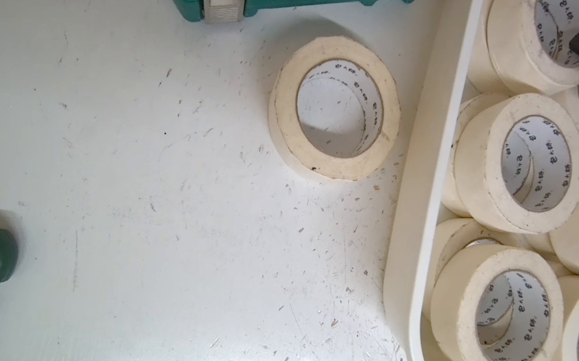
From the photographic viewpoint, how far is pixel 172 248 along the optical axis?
27.3 centimetres

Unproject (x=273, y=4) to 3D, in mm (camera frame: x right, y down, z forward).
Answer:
(-12, -136, 282)

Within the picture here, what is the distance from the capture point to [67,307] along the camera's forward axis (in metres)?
0.254

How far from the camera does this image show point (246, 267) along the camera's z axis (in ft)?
0.930

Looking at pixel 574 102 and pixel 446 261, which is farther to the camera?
pixel 574 102

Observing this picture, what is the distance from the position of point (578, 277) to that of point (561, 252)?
27 millimetres

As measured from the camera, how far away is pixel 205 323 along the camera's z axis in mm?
272

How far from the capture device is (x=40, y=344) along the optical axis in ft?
0.814

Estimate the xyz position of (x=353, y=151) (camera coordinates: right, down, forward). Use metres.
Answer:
(0.064, -0.026, 0.315)

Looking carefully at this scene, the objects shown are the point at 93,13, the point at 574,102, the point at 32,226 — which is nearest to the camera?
the point at 32,226

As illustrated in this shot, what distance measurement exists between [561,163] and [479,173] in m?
0.095

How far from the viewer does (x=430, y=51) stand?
0.342 m

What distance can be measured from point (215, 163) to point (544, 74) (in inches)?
11.90

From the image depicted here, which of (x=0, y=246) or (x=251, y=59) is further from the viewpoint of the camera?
(x=251, y=59)

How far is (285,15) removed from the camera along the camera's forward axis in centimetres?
31.1

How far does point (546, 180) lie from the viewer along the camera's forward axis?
11.61 inches

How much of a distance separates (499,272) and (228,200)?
0.785 feet

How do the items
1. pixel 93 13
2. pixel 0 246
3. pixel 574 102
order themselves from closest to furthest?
pixel 0 246, pixel 93 13, pixel 574 102

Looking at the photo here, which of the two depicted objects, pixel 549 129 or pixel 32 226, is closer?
pixel 32 226

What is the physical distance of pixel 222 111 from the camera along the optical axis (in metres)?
0.292

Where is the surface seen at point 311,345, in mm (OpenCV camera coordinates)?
(22, 146, 289)

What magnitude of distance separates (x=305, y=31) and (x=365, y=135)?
10.7 cm

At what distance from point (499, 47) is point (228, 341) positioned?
0.357m
